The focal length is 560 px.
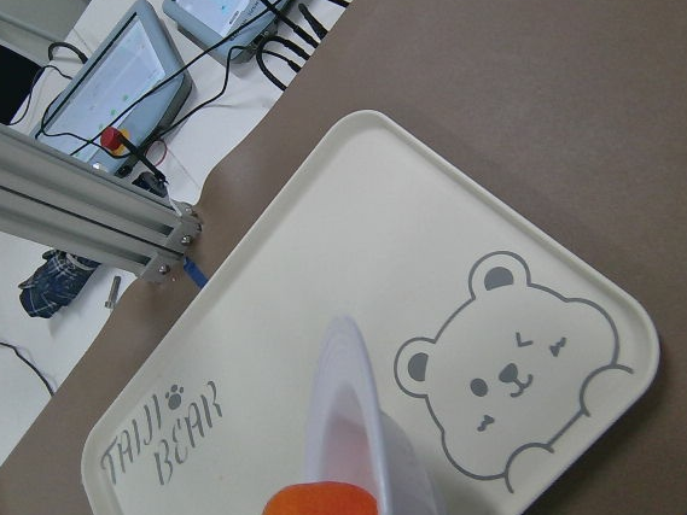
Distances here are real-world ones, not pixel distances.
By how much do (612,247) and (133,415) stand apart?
37.8 centimetres

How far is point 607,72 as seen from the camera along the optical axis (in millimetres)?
323

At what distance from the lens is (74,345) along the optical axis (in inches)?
28.29

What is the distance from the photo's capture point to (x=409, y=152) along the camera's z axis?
381 millimetres

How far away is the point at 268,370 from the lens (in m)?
0.393

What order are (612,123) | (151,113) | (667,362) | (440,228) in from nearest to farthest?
(667,362) < (612,123) < (440,228) < (151,113)

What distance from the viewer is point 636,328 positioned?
0.898 feet

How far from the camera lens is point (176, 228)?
45.7 centimetres

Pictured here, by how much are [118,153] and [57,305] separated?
8.50 inches

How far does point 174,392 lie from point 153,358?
0.034 m

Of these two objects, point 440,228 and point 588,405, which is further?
point 440,228

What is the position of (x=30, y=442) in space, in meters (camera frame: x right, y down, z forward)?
(-0.296, 0.175, 0.525)

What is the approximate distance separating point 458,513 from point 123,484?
27.8 cm

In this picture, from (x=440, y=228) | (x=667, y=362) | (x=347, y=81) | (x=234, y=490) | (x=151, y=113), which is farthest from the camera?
(x=151, y=113)

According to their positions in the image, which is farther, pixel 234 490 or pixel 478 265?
pixel 234 490

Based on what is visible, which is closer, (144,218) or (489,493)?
(489,493)

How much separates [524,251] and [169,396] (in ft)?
0.958

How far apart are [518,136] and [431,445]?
0.191 metres

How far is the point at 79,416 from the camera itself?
496 millimetres

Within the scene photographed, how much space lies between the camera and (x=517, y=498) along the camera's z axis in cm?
28.0

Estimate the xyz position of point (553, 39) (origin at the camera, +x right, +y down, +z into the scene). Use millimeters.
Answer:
(130, -135, 347)

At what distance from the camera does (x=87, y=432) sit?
0.485 metres

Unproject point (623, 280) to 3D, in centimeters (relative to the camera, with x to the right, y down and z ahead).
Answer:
(14.4, 1.2, 28.7)
